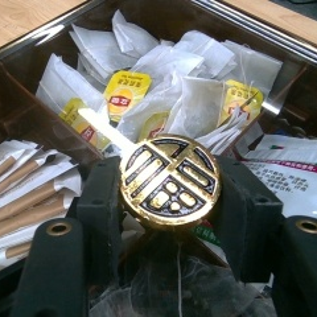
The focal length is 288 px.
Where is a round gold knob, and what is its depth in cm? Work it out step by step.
Pixel: (168, 180)
Endpoints: (122, 182), (219, 182)
Size in the image = 219 - 122 = 97 px
Actual size ~ 2.9 cm
Depth = focal length * actual size / size in the image = 288 * 2.9 / 97 = 8.6 cm
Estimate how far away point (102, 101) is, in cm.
15.9
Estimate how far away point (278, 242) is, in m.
0.069
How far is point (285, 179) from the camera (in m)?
0.141
